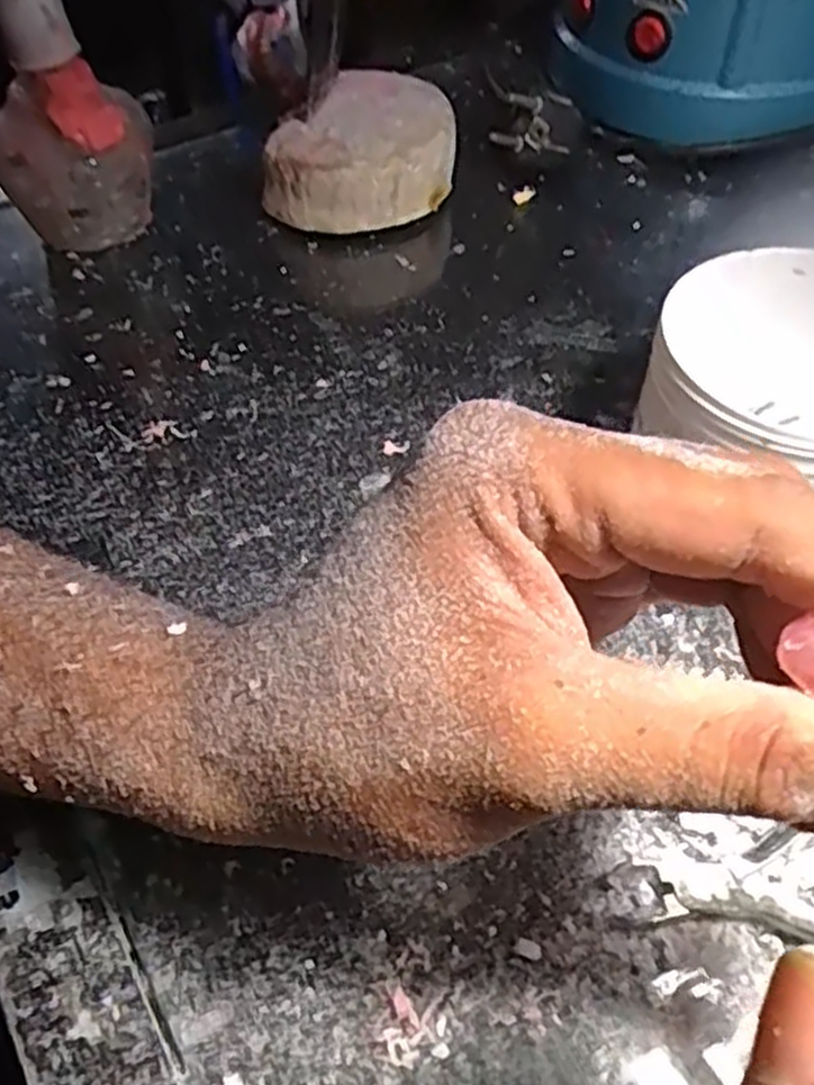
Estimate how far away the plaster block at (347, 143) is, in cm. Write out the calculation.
Opposite edges: (264, 152), (457, 152)
True size ≈ 9.2 cm
Size in pixels = 457 - 264 = 193 px
Focal length ≈ 870 px
Depth = focal length * true size / size in pixels = 870 * 9.2 / 193 = 41.5 cm
